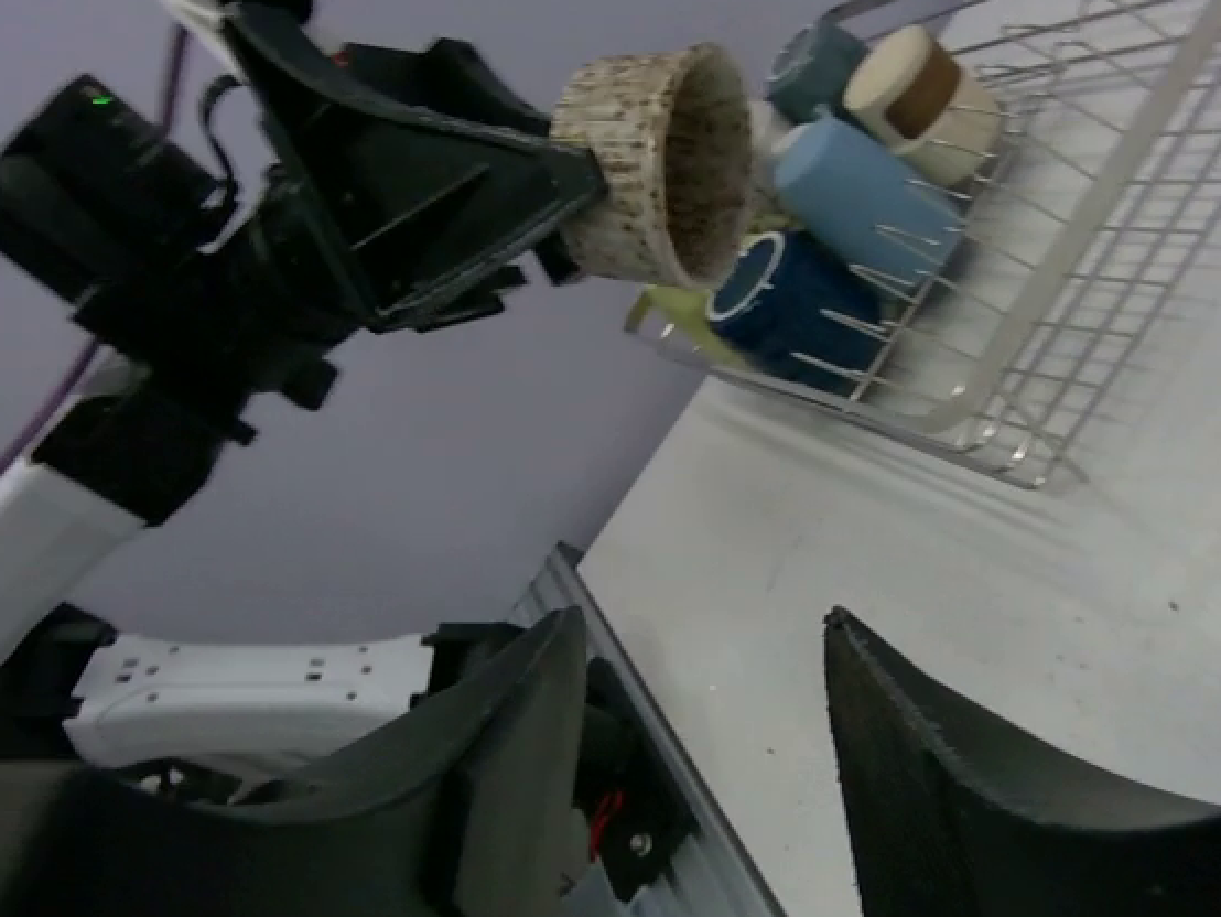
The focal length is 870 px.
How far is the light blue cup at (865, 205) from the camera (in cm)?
55.4
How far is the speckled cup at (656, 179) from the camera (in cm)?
23.0
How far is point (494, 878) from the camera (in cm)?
8.7
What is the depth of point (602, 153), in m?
0.231
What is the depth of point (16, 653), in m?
0.458
